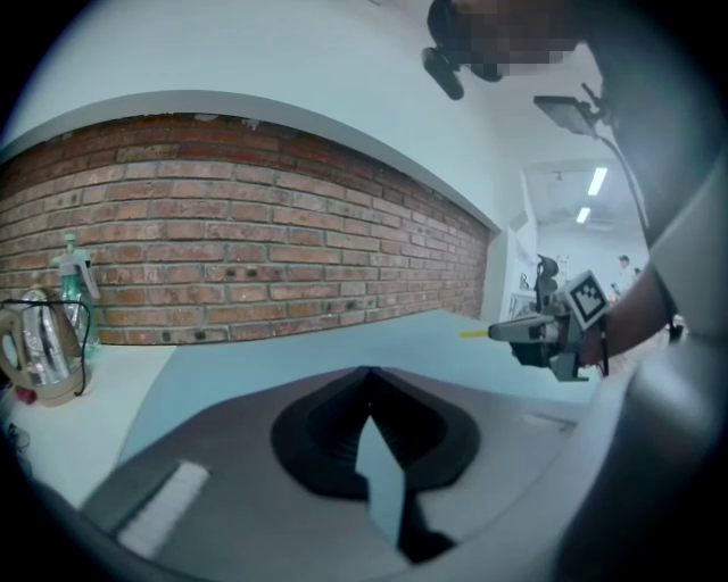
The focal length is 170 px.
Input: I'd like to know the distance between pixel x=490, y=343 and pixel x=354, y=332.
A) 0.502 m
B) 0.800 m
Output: A
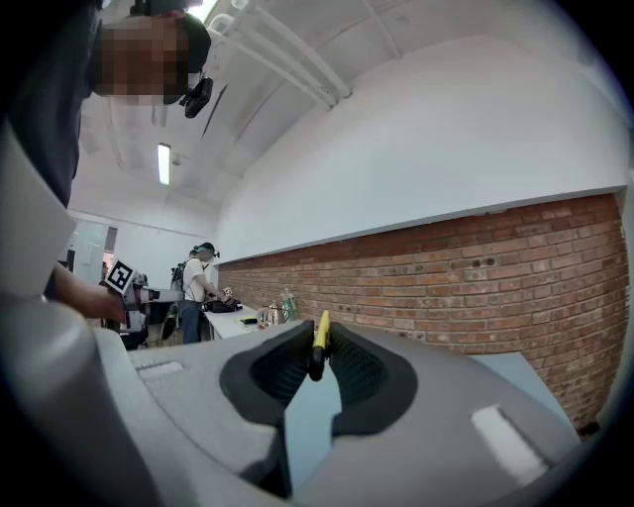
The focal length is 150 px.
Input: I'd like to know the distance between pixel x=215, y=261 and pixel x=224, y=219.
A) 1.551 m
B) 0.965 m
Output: B
